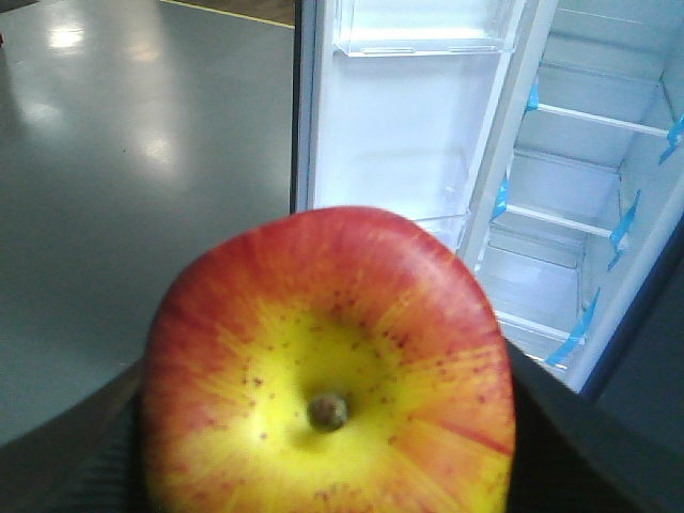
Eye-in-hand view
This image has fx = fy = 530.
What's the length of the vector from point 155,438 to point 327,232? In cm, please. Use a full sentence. The 3D distance between point 155,438 and point 327,232 comes to 4.4 centimetres.
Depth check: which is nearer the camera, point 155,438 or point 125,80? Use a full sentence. When point 155,438 and point 125,80 are compared by distance to the camera, the closer is point 155,438.
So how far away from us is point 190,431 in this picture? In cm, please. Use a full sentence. From where the picture was taken, point 190,431 is about 8.3 centimetres away.
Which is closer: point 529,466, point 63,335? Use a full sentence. Between point 529,466 and point 63,335, the one that comes first in depth is point 529,466.
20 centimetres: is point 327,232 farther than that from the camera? no
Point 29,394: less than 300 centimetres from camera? yes
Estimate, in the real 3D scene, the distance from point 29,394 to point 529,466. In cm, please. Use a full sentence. Going straight from point 29,394 to point 529,466 covers 172.3 centimetres.
